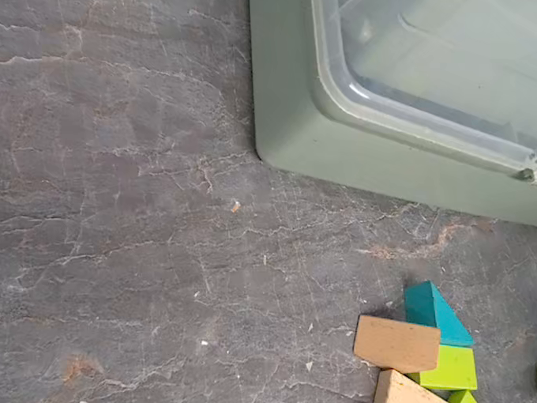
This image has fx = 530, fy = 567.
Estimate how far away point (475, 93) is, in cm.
31.5
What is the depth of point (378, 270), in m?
0.415
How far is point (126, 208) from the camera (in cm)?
32.5
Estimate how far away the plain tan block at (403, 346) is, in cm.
35.5
